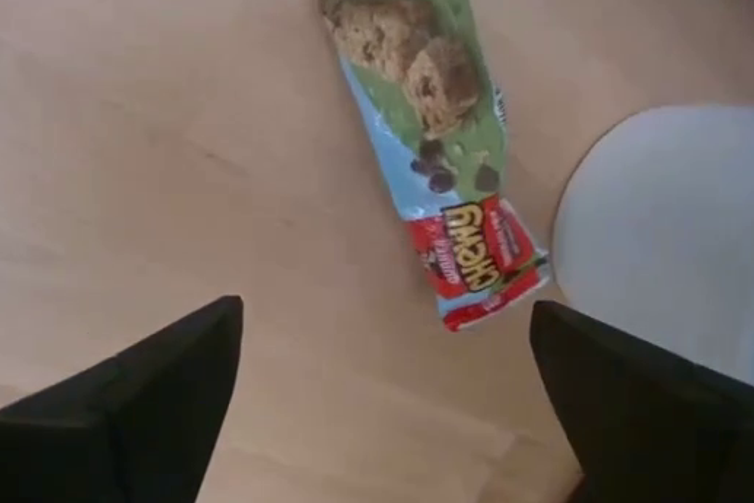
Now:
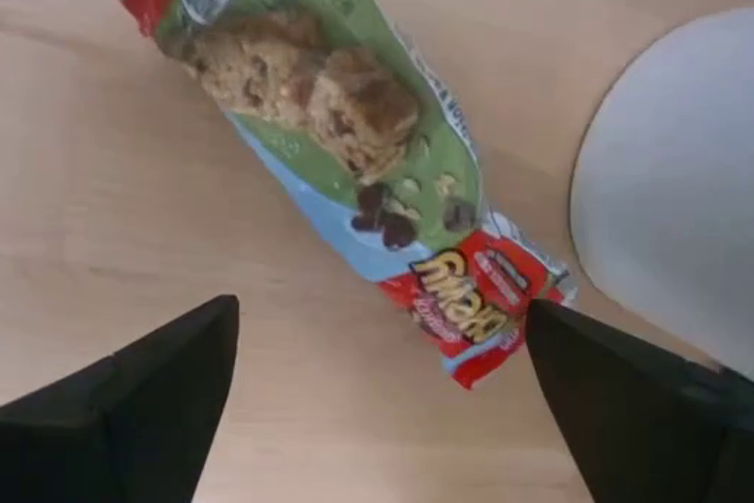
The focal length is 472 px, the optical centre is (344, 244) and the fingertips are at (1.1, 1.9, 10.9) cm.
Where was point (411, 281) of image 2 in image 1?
[437, 224]
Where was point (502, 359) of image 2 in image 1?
[484, 314]
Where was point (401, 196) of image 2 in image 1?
[450, 155]
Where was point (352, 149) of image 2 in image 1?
[428, 108]
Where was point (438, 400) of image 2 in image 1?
[421, 345]
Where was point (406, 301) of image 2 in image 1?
[427, 241]
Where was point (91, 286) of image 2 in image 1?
[200, 167]
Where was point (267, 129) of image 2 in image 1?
[371, 78]
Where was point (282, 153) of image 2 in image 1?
[375, 99]
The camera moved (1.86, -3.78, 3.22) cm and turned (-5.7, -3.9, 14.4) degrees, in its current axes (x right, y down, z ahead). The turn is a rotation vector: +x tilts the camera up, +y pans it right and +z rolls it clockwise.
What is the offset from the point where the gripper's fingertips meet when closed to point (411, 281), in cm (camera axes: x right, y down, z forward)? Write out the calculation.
In image 1: (437, 224)
Lens distortion: small
Without the rotation = (437, 224) rotated by (5.7, 3.9, -14.4) degrees = (458, 149)
Shift in y = 149 - 281 = -132 px
Pixels from centre = 149 - 244 = -95 px
Depth = (focal length * move down - pixels from centre * move ahead) / shift = (472 * (-3.78) - (-95) * 3.22) / (-132) = (-1784.16 - (-305.9)) / (-132) = -1478.26 / (-132) = 11.2 cm
Right of the camera = (x - centre x) * depth / focal length = (411 - 344) * 11.2 / 472 = 1.6 cm
Down from the camera = (y - centre y) * depth / focal length = (281 - 244) * 11.2 / 472 = 0.9 cm
From the fingertips = (right, down, depth) - fingertips = (1.6, 0.9, 11.2) - (1.1, 1.9, 10.9) = (0.5, -1.0, 0.3) cm
Between the fingers? maybe
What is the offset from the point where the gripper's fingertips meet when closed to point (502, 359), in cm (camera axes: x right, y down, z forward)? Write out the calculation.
In image 1: (484, 314)
Lens distortion: small
Without the rotation = (484, 314) rotated by (5.7, 3.9, -14.4) degrees = (526, 227)
Shift in y = 227 - 359 = -132 px
Pixels from centre = 227 - 244 = -17 px
Depth = (focal length * move down - pixels from centre * move ahead) / shift = (472 * (-3.78) - (-17) * 3.22) / (-132) = (-1784.16 - (-54.74)) / (-132) = -1729.42 / (-132) = 13.1 cm
Right of the camera = (x - centre x) * depth / focal length = (502 - 344) * 13.1 / 472 = 4.4 cm
Down from the camera = (y - centre y) * depth / focal length = (359 - 244) * 13.1 / 472 = 3.2 cm
From the fingertips = (right, down, depth) - fingertips = (4.4, 3.2, 13.1) - (1.1, 1.9, 10.9) = (3.3, 1.3, 2.2) cm
Between the fingers? no
